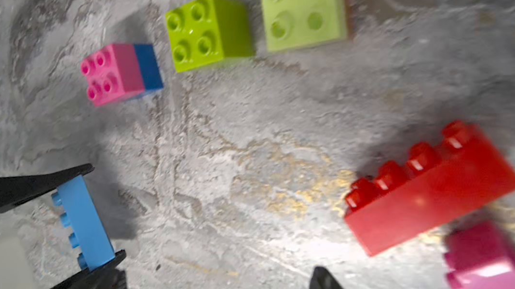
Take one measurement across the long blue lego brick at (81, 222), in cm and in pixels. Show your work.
True span ≈ 6.4 cm
Opposite edges: (65, 183), (100, 266)
Span in the image = √((100 - 65)² + (266 - 183)²) = 90 px
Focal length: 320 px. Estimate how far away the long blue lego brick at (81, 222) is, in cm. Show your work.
Distance = focal length × true span / span in the image = 320 × 6.4 / 90 = 22.8 cm
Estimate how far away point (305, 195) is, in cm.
18.7
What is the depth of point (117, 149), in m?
0.27
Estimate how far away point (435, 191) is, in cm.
12.6
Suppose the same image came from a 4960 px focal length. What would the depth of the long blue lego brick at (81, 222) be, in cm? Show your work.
Distance = focal length × true span / span in the image = 4960 × 6.4 / 90 = 352.7 cm
